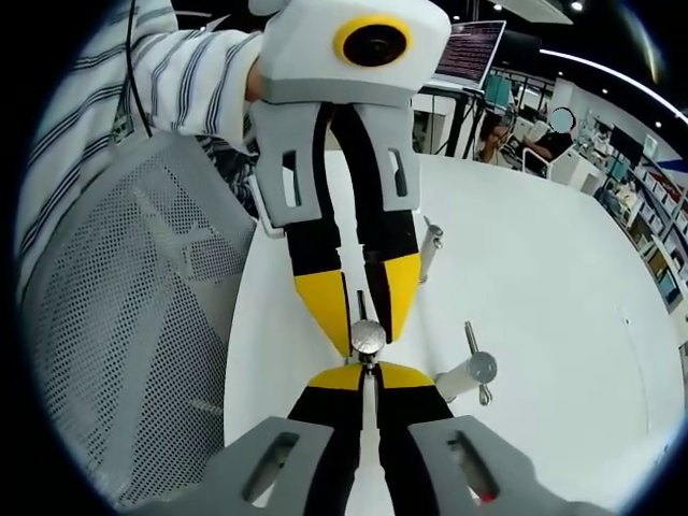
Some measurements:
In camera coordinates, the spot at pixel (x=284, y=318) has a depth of 18.5 centimetres.
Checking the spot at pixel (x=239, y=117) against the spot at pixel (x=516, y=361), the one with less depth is the spot at pixel (x=239, y=117).
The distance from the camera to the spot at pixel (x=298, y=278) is 9.4 centimetres.
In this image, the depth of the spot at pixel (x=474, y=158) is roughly 191.5 centimetres.
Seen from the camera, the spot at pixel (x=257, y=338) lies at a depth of 17.1 centimetres.
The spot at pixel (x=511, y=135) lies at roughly 147.7 centimetres from the camera.
